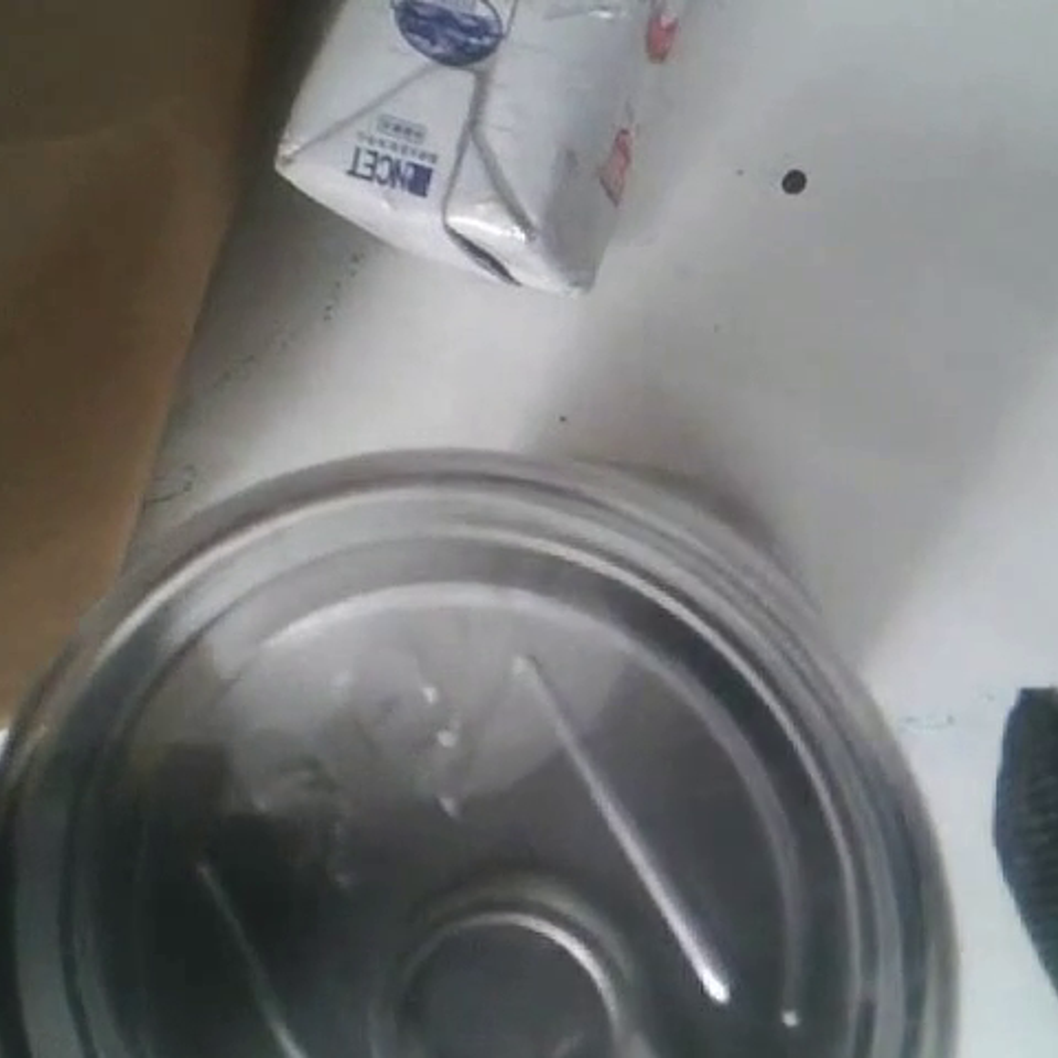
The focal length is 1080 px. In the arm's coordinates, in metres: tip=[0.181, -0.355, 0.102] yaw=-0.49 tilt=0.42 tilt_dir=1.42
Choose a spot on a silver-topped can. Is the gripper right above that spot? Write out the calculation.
Silver-topped can: at (461, 750)
Spot straight below the gripper: (585, 768)
Offset right in the image ≈ -0.005 m
Offset up in the image ≈ 0.010 m
Image right, in the arm's axes = (cos(yaw), sin(yaw)) = (cos(-0.49), sin(-0.49)) = (0.882, -0.471)
Image up, in the arm's axes = (-sin(yaw), cos(yaw)) = (0.471, 0.882)
Move = offset right × image right + offset up × image up = -0.005 × (0.882, -0.471) + 0.010 × (0.471, 0.882) = (0.000, 0.011) m
New position = tip + move = (0.181, -0.355) + (0.000, 0.011) = (0.181, -0.344) m
Distance to move = √(0.000² + 0.011²) = 0.011 m
Lined up (within 0.02 m)? 0.011 < 0.02, so yes
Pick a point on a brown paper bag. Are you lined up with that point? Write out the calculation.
Brown paper bag: at (25, 329)
Spot straight below the gripper: (585, 768)
Offset right in the image ≈ -0.074 m
Offset up in the image ≈ 0.052 m
Image right, in the arm's axes = (cos(yaw), sin(yaw)) = (cos(-0.49), sin(-0.49)) = (0.882, -0.471)
Image up, in the arm's axes = (-sin(yaw), cos(yaw)) = (0.471, 0.882)
Move = offset right × image right + offset up × image up = -0.074 × (0.882, -0.471) + 0.052 × (0.471, 0.882) = (-0.041, 0.081) m
New position = tip + move = (0.181, -0.355) + (-0.041, 0.081) = (0.140, -0.274) m
Distance to move = √((-0.041)² + 0.081²) = 0.091 m
Lined up (within 0.02 m)? 0.091 ≥ 0.02, so no
